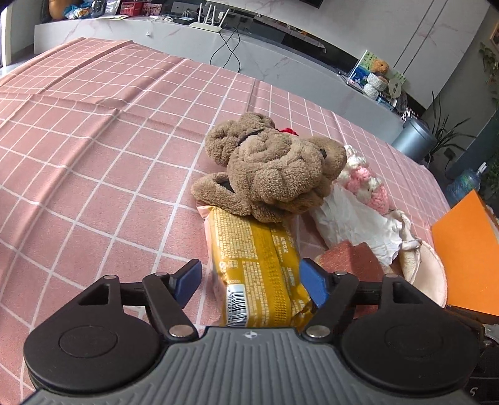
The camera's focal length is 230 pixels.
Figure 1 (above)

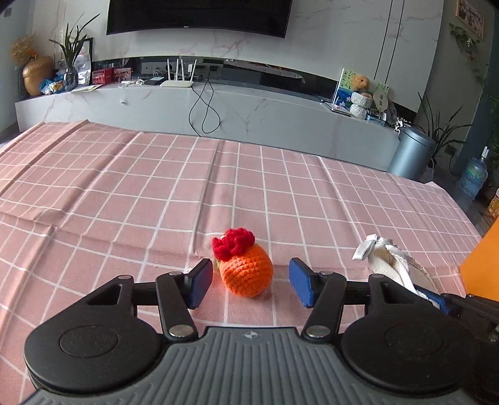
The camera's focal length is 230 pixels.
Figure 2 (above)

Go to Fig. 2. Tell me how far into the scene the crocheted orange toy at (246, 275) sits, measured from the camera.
Around 6.4 inches

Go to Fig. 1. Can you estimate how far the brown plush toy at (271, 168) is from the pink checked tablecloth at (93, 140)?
Around 7.8 inches

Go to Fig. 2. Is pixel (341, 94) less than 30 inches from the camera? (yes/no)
No

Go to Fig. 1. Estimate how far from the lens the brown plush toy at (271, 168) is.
Around 6.2 inches

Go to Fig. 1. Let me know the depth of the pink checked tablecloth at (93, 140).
Around 8.0 inches

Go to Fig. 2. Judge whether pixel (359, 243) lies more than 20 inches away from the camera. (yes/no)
No

